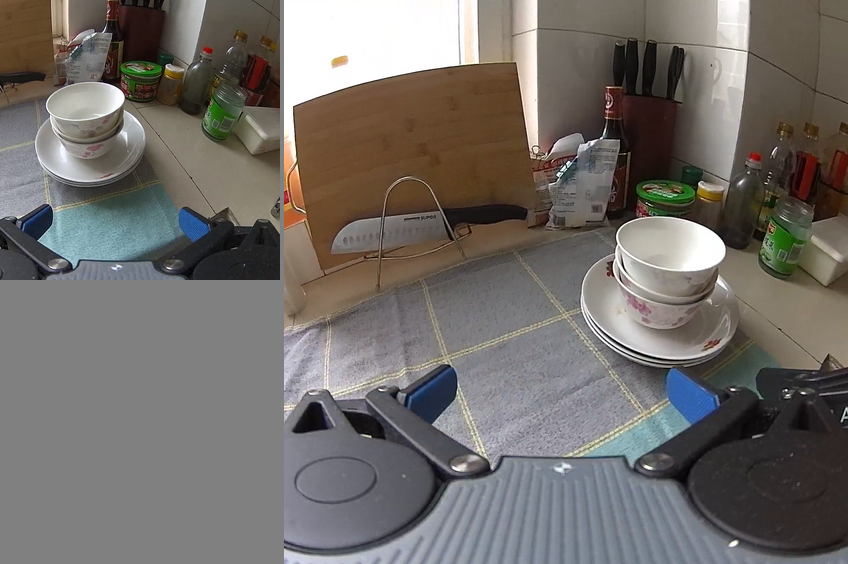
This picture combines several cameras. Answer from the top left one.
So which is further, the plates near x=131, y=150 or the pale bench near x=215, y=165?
The pale bench, by depth.
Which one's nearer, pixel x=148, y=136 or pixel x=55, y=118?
Looks like pixel x=55, y=118.
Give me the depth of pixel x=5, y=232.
I'd estimate 0.062 metres.
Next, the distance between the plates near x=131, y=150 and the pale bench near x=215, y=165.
They're about 0.178 metres apart.
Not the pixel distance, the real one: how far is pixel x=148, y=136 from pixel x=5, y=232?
Around 0.347 metres.
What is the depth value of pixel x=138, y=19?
Roughly 0.454 metres from the viewpoint.
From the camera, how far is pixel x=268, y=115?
That's 0.422 metres.
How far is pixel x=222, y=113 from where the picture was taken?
Approximately 0.377 metres.
